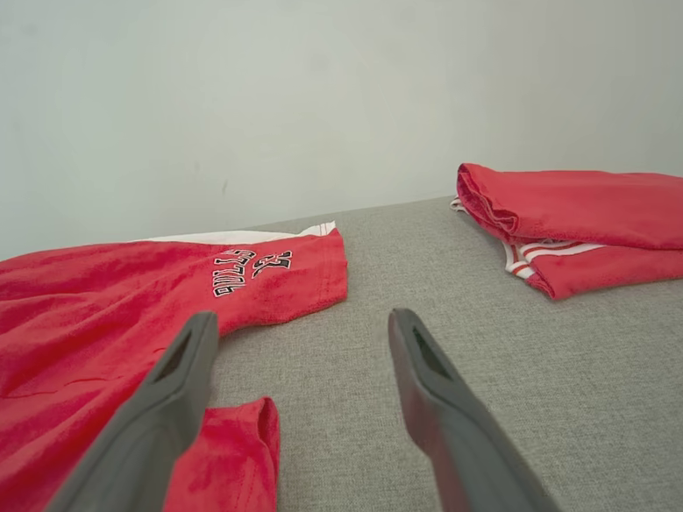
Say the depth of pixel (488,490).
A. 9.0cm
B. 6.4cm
B. 6.4cm
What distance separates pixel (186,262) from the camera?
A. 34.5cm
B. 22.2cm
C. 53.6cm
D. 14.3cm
A. 34.5cm
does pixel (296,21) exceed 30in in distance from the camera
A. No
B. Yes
A. No
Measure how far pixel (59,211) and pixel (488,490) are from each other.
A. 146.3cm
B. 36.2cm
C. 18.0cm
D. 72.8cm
D. 72.8cm
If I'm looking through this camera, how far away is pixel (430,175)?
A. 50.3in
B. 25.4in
B. 25.4in
